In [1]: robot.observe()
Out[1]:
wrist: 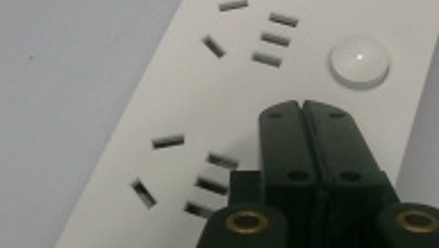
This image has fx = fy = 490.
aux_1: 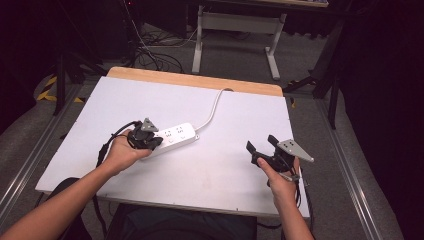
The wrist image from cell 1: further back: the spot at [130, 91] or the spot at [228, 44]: The spot at [130, 91].
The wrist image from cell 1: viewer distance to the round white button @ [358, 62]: 12.0 centimeters.
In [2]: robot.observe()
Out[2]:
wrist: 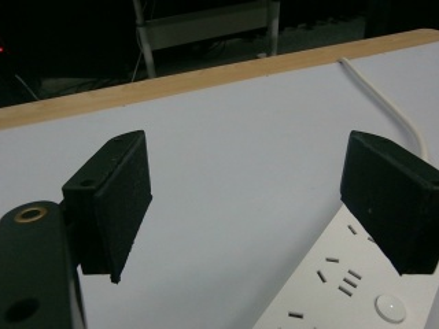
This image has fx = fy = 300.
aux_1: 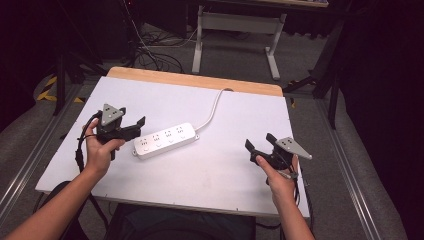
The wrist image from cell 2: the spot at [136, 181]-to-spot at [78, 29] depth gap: 149.3 centimeters.
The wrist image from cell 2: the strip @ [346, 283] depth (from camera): 16.8 centimeters.
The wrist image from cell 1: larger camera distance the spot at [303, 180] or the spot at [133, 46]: The spot at [133, 46].
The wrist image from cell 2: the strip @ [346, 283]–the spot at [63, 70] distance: 193.7 centimeters.
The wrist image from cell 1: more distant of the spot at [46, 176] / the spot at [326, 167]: The spot at [46, 176].
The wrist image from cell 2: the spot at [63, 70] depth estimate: 172.5 centimeters.
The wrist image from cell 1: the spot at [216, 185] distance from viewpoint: 11.4 centimeters.
